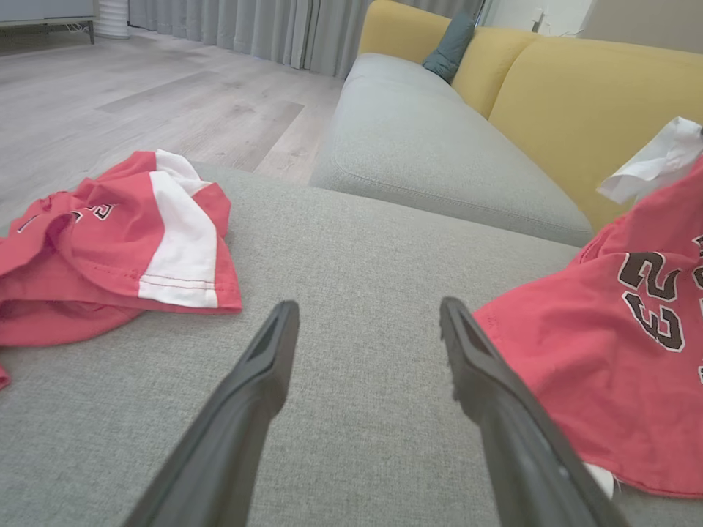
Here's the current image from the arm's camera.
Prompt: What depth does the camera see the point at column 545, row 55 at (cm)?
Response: I'd estimate 116.3 cm.

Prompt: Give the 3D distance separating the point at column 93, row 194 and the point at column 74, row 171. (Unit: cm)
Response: Just about 104.3 cm.

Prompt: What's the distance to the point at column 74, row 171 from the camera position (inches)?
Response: The point at column 74, row 171 sits about 41.7 in away.

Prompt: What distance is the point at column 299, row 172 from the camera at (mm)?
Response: The depth is 1401 mm.

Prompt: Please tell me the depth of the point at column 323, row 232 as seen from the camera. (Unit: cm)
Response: The point at column 323, row 232 sits about 34.4 cm away.

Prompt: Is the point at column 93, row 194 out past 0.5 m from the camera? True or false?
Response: false

